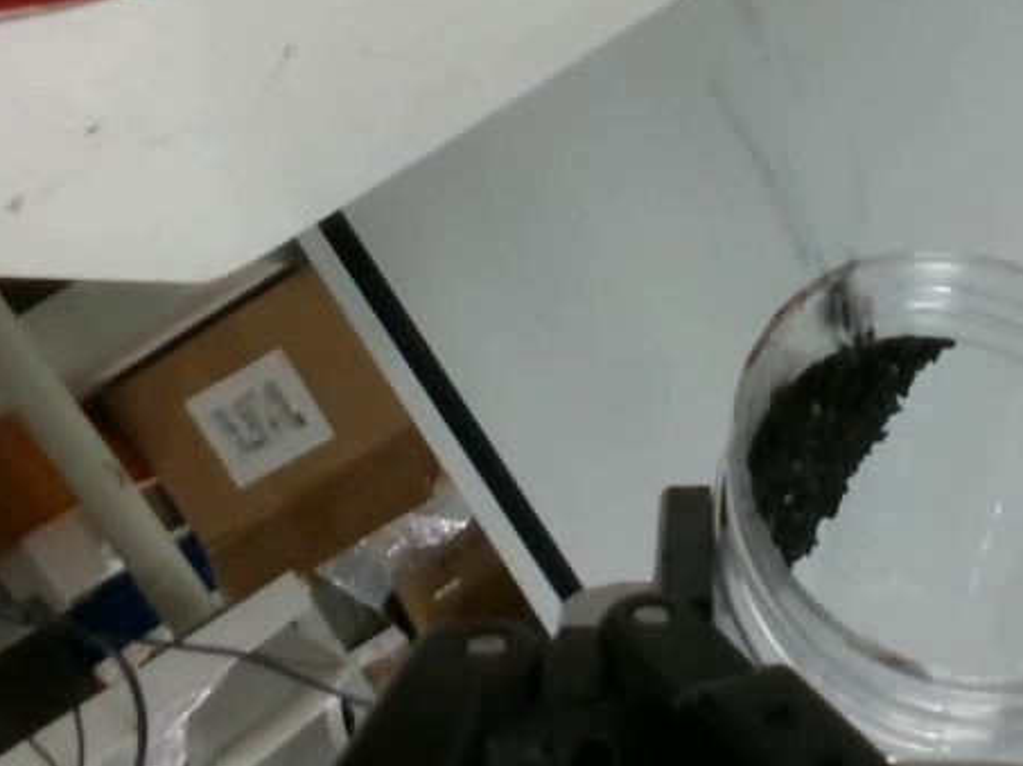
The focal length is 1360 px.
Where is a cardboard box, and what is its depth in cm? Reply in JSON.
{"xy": [278, 437], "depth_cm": 125.9}
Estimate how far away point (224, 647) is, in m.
0.965
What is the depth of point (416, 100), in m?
0.621
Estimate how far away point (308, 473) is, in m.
1.257
